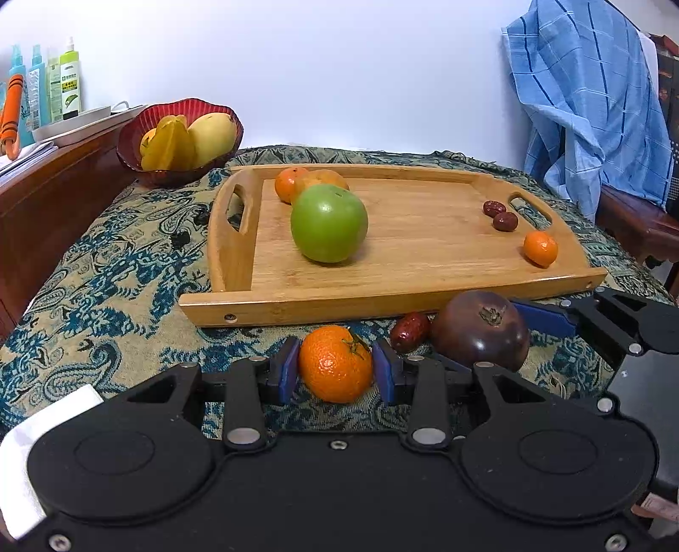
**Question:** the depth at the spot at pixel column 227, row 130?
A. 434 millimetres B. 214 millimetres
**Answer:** A.

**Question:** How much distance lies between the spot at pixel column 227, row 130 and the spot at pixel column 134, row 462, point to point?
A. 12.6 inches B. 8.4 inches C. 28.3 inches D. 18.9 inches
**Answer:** D.

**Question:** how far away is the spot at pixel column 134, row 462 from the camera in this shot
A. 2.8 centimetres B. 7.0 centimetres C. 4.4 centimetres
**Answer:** C.

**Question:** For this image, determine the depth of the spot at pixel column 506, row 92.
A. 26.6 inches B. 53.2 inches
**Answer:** A.

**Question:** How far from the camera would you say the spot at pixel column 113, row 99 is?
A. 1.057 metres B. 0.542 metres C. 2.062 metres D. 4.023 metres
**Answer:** B.

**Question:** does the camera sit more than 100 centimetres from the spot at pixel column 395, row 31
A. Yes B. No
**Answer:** B.

